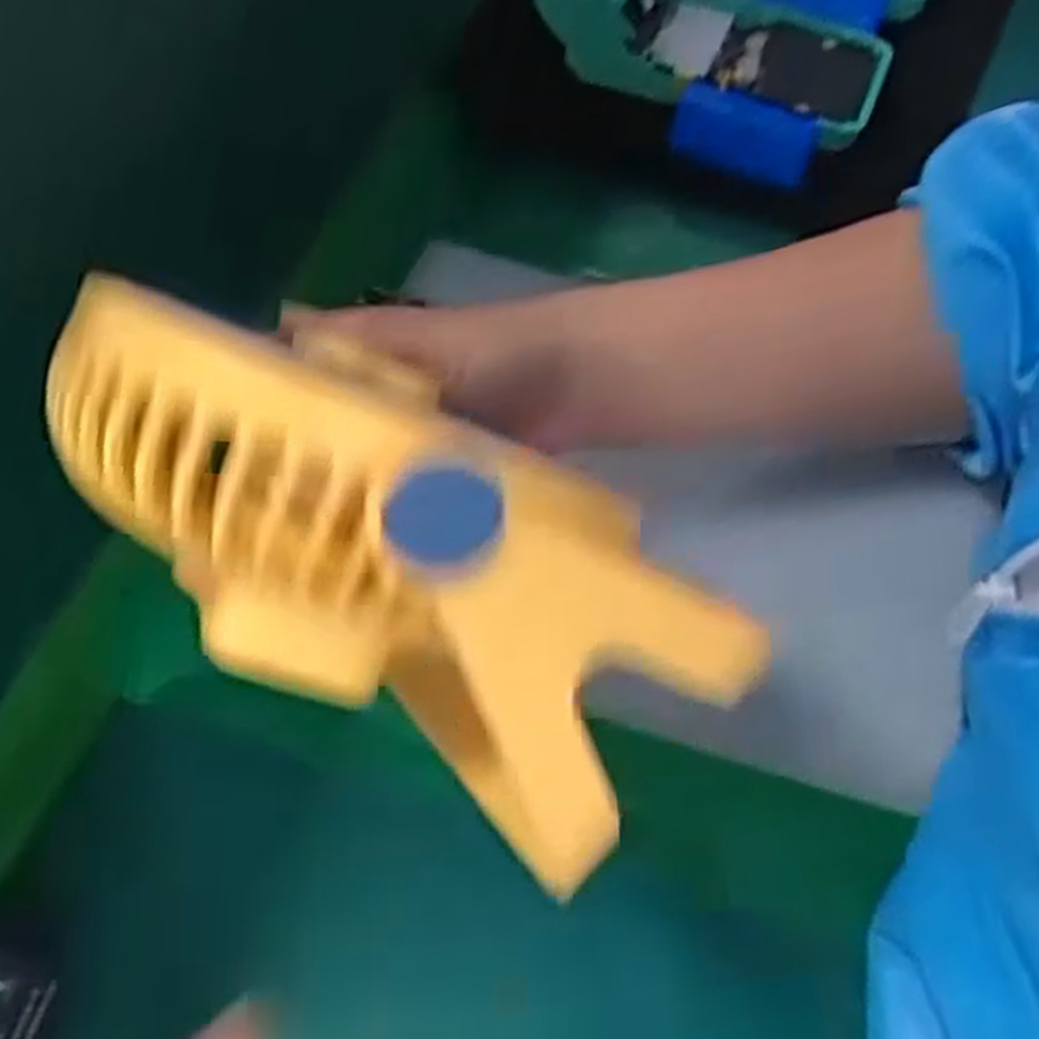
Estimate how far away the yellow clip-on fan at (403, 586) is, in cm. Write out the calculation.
Edges: (90, 274), (715, 700)
Physical size ≈ 16.4 cm
Size in pixels = √((715 − 90)² + (700 − 274)²) = 756 px
Focal length ≈ 1190 px
Depth = focal length × physical size ÷ size in pixels = 1190 × 16.4 ÷ 756 = 25.8 cm
